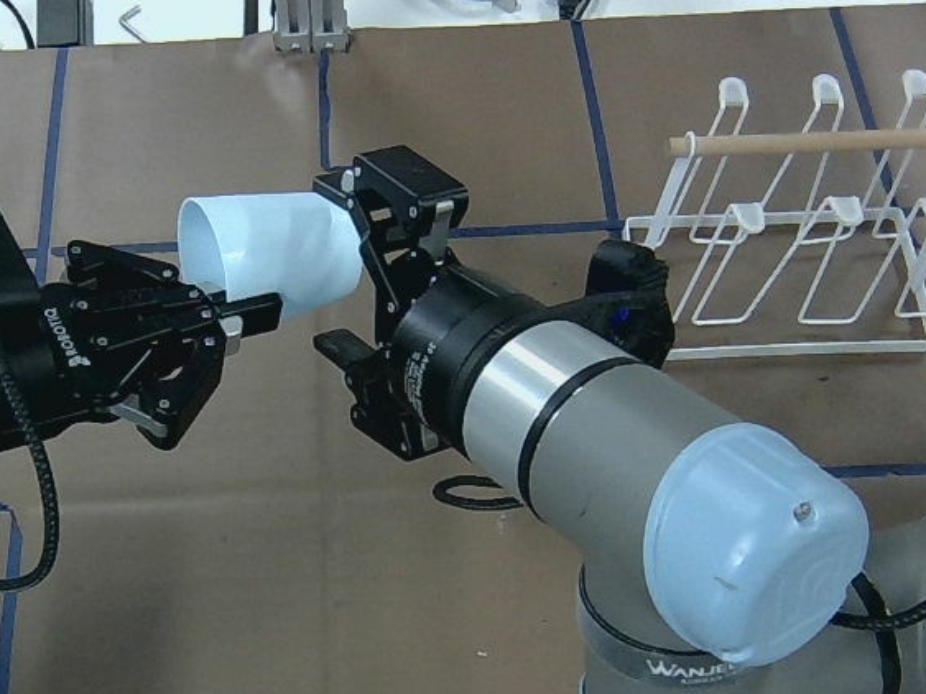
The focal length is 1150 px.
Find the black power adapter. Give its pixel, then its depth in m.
(64, 22), 1.189 m
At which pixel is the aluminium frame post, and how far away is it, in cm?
(310, 18), 103.7 cm
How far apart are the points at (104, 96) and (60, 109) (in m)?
0.043
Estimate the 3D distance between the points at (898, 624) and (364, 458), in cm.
48.6
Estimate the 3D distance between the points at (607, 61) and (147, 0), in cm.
49.5
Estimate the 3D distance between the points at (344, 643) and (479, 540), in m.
0.130
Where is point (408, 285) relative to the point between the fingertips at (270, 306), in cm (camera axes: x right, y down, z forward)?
6.7, 0.0, -5.9
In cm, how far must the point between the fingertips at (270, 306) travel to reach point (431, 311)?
12.2
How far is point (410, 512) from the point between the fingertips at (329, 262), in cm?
28.6
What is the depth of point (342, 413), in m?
0.913
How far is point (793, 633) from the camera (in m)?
0.409
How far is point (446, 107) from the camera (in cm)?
103.7
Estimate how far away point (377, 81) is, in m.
1.050
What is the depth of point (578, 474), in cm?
43.0
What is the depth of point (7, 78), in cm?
108.7
